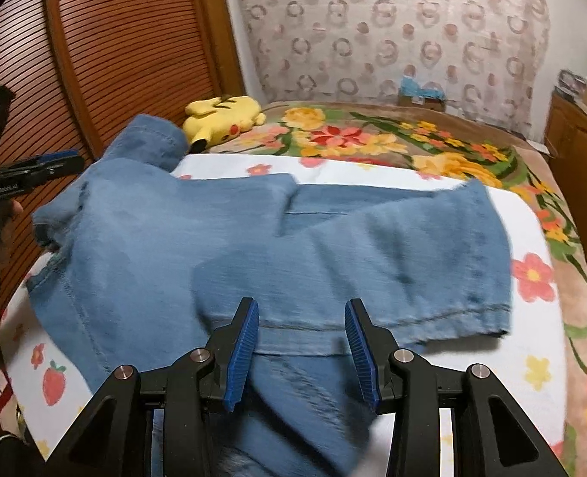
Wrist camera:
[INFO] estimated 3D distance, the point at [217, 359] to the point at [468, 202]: 20 cm
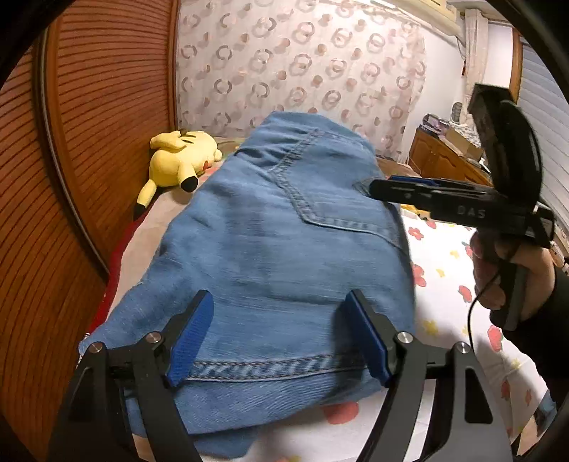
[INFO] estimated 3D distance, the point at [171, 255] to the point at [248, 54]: 192 cm
